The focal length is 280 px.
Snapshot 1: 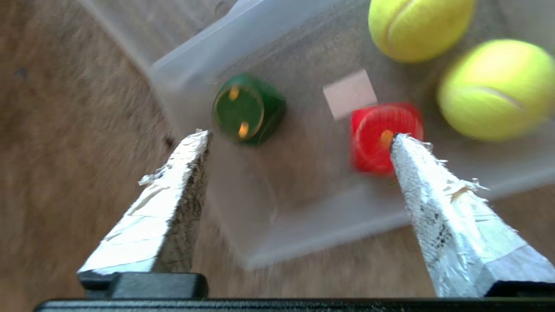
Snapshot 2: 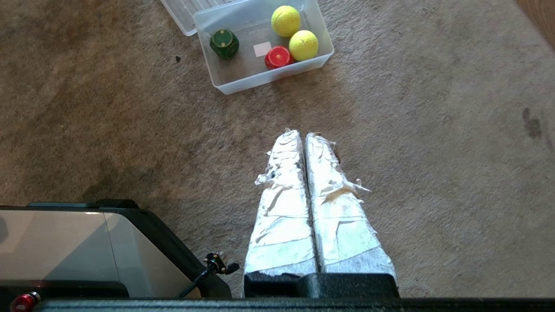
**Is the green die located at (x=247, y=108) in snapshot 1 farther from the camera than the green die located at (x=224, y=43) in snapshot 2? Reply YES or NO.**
NO

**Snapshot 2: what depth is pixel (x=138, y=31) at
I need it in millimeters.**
668

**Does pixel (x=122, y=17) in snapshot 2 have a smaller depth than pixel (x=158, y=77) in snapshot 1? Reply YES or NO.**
NO

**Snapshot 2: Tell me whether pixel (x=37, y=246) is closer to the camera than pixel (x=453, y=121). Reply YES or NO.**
YES

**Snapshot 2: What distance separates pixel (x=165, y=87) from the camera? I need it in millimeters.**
651

